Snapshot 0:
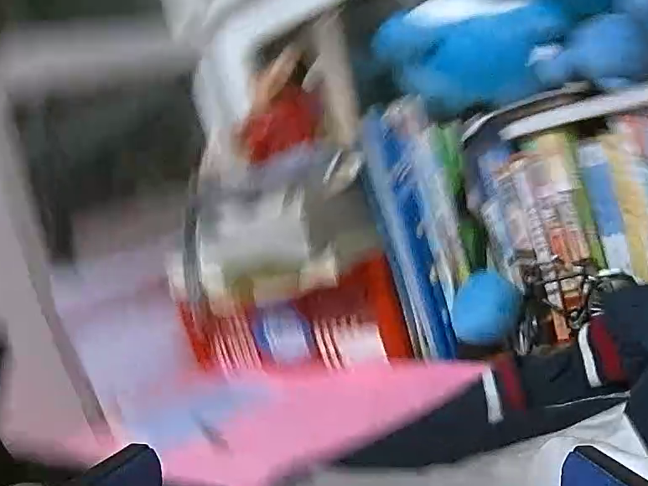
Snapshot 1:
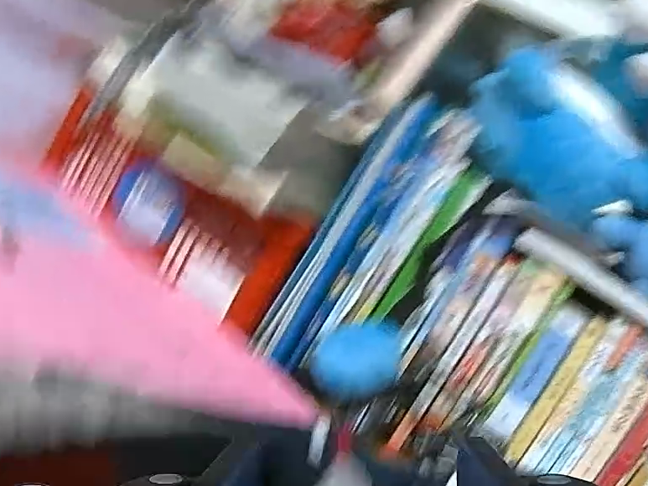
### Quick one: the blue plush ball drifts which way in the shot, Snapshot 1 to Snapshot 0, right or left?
Right

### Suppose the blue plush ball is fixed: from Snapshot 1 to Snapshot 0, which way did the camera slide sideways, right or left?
Left

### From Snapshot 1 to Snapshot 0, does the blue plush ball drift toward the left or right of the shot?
Right

